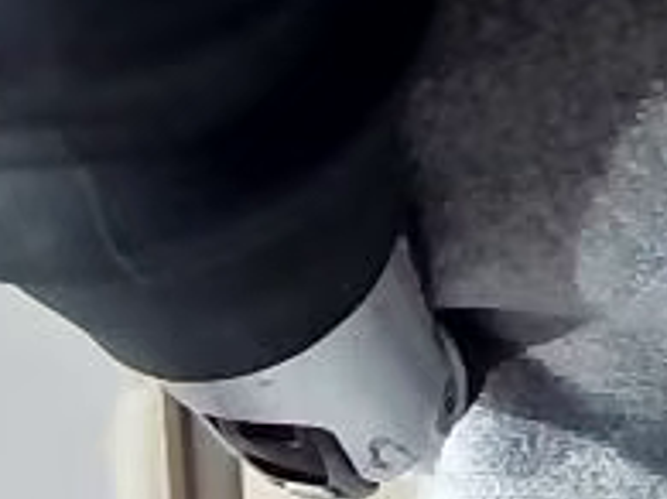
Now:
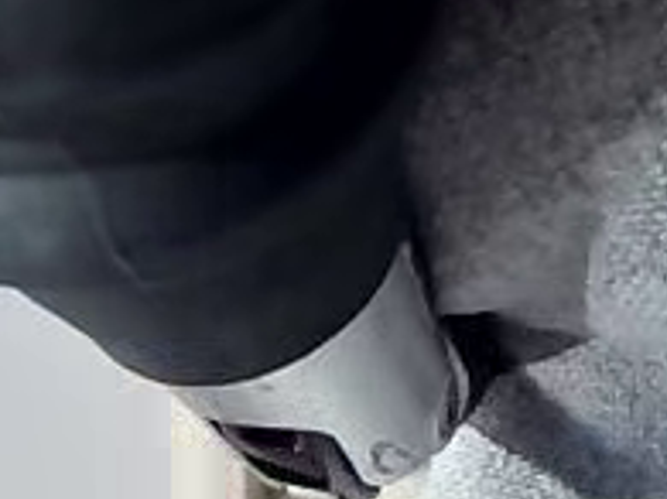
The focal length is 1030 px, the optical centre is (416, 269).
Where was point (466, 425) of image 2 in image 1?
on the gripper
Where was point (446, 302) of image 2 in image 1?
on the gripper
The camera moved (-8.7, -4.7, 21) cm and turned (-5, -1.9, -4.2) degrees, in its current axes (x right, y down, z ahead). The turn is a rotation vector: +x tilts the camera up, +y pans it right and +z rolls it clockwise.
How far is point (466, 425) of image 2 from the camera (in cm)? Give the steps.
Match in image 1: it moves with the camera, so can't triangulate
Depth by eye ≈ 9.6 cm
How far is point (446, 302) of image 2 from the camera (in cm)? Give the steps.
Match in image 1: it moves with the camera, so can't triangulate
Depth by eye ≈ 8.1 cm
